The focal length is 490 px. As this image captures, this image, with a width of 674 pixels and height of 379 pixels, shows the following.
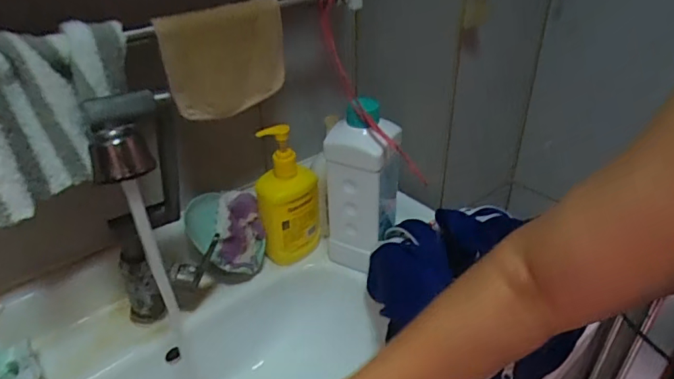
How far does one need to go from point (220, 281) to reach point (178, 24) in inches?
13.66

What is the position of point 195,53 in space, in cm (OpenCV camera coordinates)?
(-15.1, -14.5, 51.8)

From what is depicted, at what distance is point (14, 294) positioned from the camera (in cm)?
56.6

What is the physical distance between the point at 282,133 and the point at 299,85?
0.103m

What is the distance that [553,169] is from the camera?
32.60 inches

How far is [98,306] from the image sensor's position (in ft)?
2.025

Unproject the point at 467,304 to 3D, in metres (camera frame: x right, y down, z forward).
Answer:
(0.102, 0.090, 0.378)

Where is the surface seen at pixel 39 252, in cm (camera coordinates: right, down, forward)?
(-35.0, 7.4, 57.0)

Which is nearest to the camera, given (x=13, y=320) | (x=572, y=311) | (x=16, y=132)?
(x=572, y=311)

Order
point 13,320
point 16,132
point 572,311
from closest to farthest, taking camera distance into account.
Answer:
point 572,311
point 16,132
point 13,320

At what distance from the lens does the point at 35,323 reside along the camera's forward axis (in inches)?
22.57

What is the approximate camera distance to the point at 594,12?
0.684m

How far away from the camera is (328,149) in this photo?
0.568 metres

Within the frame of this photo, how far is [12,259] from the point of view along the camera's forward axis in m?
0.563

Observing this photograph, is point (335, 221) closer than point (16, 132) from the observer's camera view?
No

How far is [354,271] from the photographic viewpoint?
67.4cm

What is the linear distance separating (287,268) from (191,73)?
290mm

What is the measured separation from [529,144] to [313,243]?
393mm

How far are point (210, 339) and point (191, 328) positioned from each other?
1.20 inches

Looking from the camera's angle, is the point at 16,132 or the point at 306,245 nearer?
the point at 16,132

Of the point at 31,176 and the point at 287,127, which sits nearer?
the point at 31,176

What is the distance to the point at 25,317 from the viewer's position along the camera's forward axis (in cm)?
56.9

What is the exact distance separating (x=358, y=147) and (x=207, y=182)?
22.6 centimetres
